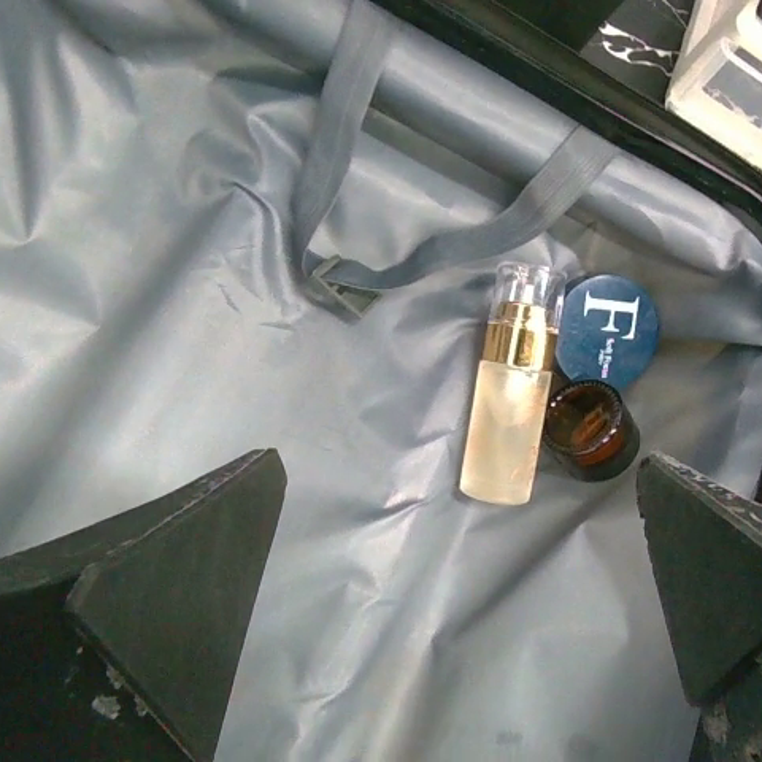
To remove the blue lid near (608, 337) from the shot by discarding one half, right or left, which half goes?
Right.
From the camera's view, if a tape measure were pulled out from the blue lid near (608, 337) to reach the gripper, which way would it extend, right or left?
Left.
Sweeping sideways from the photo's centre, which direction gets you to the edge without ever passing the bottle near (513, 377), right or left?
Left.
